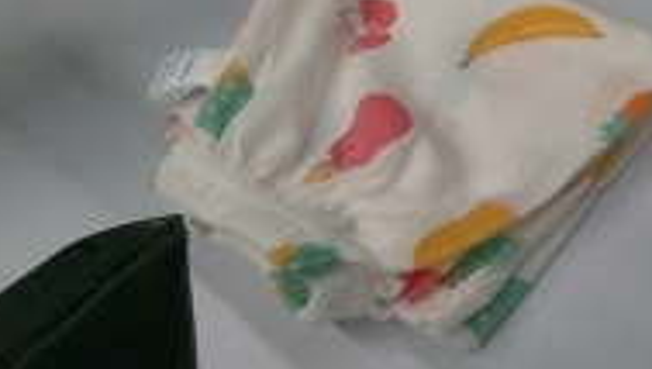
depth from camera for pixel <553, 77>
Measure in cm. Format: JSON
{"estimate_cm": 23.1}
Any idea how far pixel <112, 122> is from pixel <270, 332>? Measure in cm. Format: JSON
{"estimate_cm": 14.4}
camera distance: pixel <250, 263> less than pixel <5, 153>? Format: JSON
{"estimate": true}
depth from camera for pixel <156, 150>
Measure in cm. Format: JSON
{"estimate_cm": 30.4}
How far from the camera would you say pixel <112, 122> is? Measure in cm. Format: JSON
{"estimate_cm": 33.1}
Please tell me the depth of pixel <270, 332> as seen from the camera. Measure in cm. Format: JSON
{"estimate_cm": 22.6}
Along the viewing direction, how far away is pixel <564, 156>? Measure in cm. Format: JSON
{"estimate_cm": 20.6}
